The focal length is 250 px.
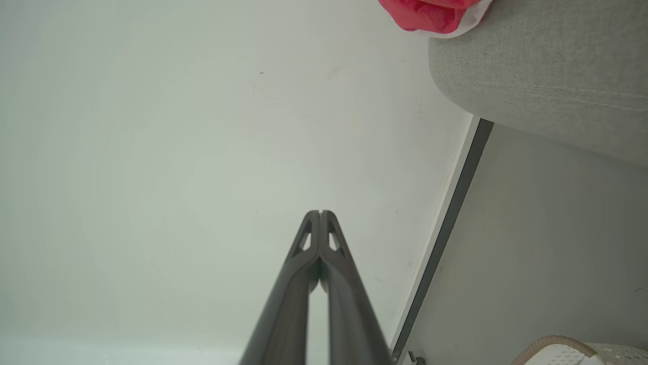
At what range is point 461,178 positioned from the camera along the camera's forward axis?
0.677 meters

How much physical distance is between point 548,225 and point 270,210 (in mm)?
646

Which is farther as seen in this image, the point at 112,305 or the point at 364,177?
the point at 112,305

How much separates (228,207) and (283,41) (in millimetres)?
439

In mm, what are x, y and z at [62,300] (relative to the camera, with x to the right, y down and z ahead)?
(-916, 347, 824)

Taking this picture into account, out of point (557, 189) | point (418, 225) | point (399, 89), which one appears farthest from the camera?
point (418, 225)

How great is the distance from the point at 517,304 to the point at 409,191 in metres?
0.362

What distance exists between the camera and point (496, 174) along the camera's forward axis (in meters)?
0.618

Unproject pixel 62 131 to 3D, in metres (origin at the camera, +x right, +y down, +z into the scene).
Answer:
(-0.633, -0.174, 0.573)

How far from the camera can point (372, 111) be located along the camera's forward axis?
596 millimetres

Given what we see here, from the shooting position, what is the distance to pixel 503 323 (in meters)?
0.567

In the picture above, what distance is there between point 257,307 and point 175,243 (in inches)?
14.30

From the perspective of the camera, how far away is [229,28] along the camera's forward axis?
19.71 inches

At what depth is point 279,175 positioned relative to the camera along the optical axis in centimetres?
66.0

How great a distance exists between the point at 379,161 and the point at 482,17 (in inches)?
17.83

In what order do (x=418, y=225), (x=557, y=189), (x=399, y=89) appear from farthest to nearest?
(x=418, y=225) > (x=399, y=89) > (x=557, y=189)

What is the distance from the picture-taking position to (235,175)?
65.4 centimetres

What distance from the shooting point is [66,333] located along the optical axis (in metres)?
0.906

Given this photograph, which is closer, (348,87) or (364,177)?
(348,87)

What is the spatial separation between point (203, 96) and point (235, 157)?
0.156 meters

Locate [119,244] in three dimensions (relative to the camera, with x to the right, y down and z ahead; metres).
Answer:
(-0.614, 0.127, 0.731)

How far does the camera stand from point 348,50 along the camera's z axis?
53.2 centimetres

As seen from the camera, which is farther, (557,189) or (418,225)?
(418,225)
